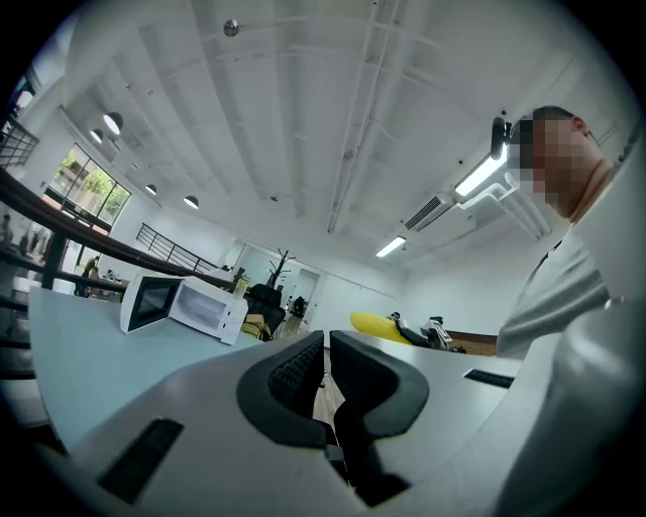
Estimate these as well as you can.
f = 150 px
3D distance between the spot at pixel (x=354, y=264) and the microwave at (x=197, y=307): 14.0ft
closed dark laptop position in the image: not found
